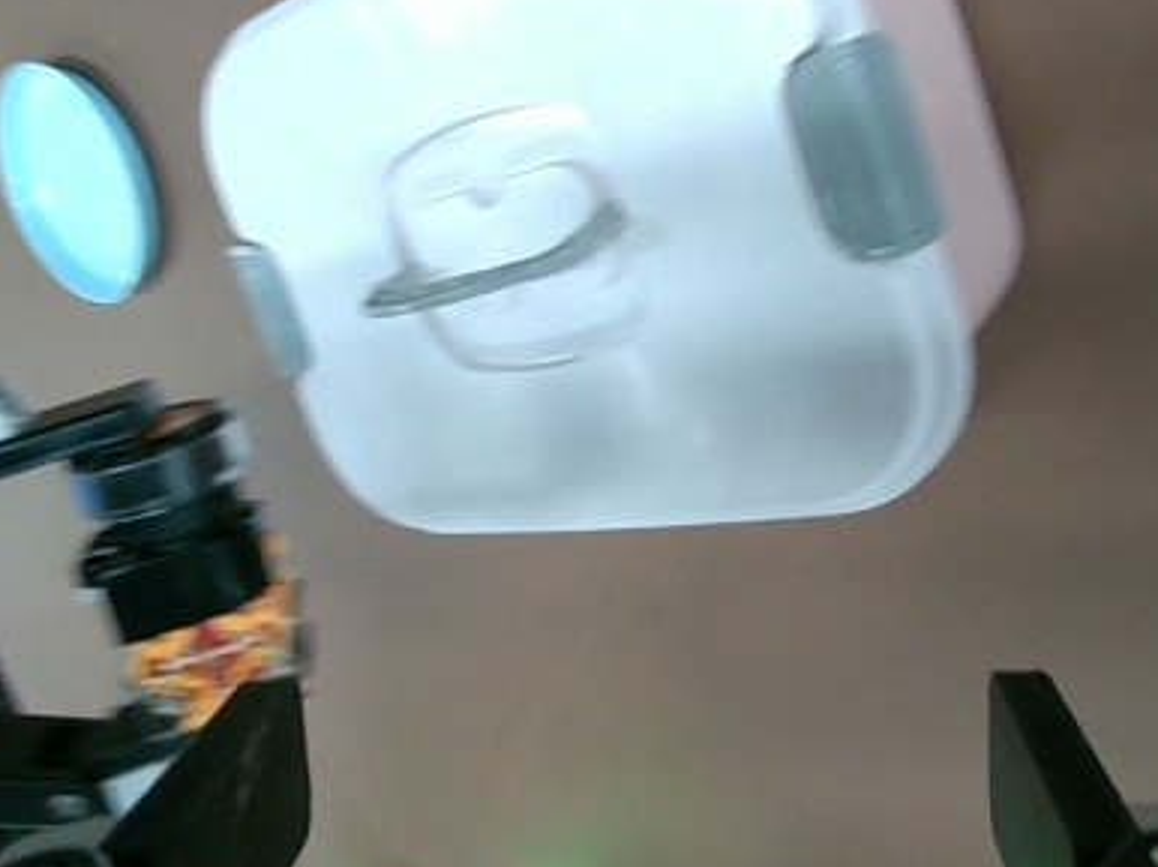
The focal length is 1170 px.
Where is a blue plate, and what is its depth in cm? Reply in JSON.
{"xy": [67, 151], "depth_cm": 85.2}
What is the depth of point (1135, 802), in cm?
54.0
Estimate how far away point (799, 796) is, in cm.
66.4
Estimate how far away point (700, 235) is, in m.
0.384
